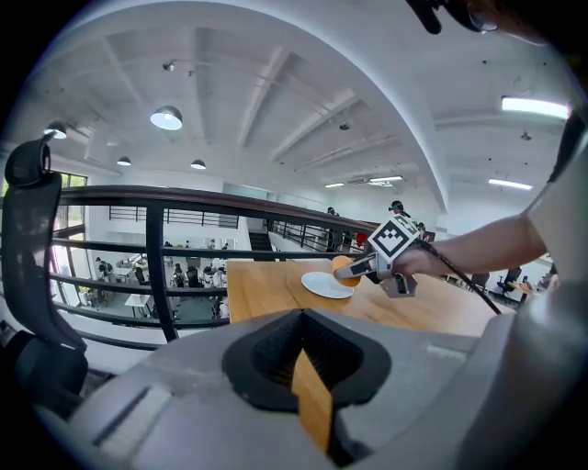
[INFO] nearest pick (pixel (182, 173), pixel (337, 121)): Pixel (337, 121)
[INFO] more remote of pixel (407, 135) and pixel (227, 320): Pixel (407, 135)
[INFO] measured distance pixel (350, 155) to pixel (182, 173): 6.1 metres
